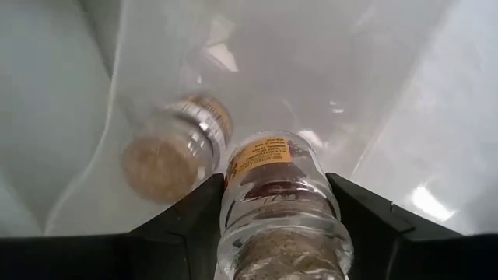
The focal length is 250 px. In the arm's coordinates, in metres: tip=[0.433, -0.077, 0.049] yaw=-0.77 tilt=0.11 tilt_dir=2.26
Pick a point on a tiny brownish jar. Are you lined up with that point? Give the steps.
Tiny brownish jar: pixel (278, 204)
Going straight down, the gripper lands at: (278, 183)
Offset right in the picture ≈ 0.000 m
Offset up in the picture ≈ 0.013 m (as if seen from straight overhead; perspective puts the point's pixel below the landing spot)
Picture right, in the arm's axes = (cos(yaw), sin(yaw)) = (cos(-0.77), sin(-0.77)) = (0.718, -0.696)
Picture up, in the arm's axes = (-sin(yaw), cos(yaw)) = (0.696, 0.718)
Move = offset right × picture right + offset up × picture up = 0.000 × (0.718, -0.696) + 0.013 × (0.696, 0.718) = (0.009, 0.009) m
Target = tip + move = (0.433, -0.077) + (0.009, 0.009) = (0.442, -0.068) m
Length of the move = √(0.009² + 0.009²) = 0.013 m
Lined up (within 0.02 m)? 0.013 < 0.02, so yes
